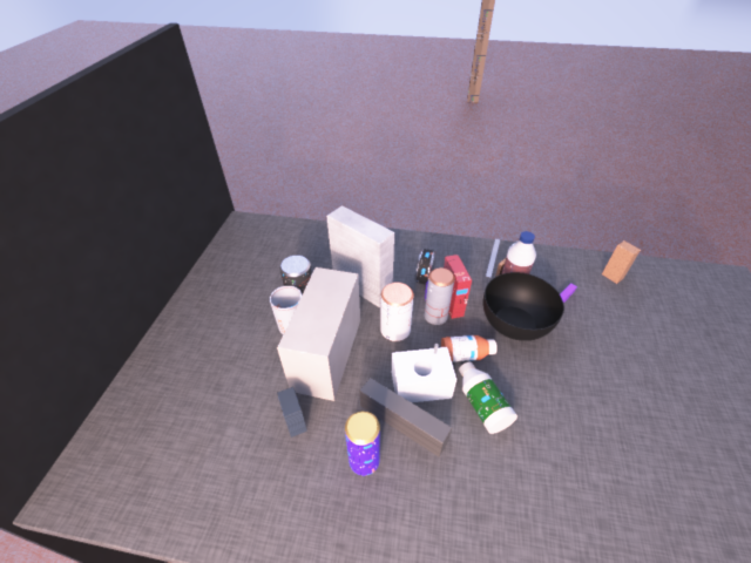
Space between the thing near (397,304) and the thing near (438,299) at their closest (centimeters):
4.1
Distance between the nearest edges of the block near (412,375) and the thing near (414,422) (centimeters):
0.9
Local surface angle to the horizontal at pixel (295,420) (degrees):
90
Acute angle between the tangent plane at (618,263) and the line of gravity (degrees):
0
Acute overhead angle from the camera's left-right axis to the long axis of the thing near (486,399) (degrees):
68
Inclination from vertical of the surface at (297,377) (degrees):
0
